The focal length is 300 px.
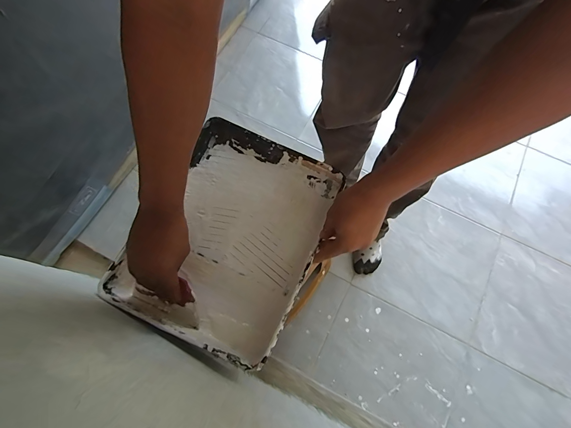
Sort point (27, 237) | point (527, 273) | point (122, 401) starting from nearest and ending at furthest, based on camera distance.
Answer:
point (122, 401) → point (27, 237) → point (527, 273)

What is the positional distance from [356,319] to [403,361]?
179 millimetres

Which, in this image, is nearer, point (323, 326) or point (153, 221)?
point (153, 221)

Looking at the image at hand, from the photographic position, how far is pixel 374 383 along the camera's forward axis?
85.1cm

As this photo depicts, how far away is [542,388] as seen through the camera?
85.8 cm

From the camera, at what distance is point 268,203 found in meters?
0.536

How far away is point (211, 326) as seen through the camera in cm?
49.0

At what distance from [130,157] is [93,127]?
230mm

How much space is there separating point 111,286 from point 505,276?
1105mm

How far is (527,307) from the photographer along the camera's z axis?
933 mm

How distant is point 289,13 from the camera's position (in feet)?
4.453

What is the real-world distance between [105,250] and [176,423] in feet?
2.852

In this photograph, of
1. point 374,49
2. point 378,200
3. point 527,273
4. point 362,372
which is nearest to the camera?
point 378,200

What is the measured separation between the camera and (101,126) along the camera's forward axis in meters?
0.807

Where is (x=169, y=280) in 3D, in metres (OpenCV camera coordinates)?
(-0.160, 0.092, 0.408)

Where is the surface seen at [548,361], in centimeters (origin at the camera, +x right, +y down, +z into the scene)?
(78.2, 43.9, 87.9)

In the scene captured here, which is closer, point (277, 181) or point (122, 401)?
point (122, 401)

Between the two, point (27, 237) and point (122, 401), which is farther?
point (27, 237)

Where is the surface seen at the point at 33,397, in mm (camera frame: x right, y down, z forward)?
(-140, 102, 165)

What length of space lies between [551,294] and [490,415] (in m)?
0.429

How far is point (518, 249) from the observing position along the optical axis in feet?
3.218

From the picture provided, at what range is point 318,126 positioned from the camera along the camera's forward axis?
2.476 feet

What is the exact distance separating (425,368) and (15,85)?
1201mm
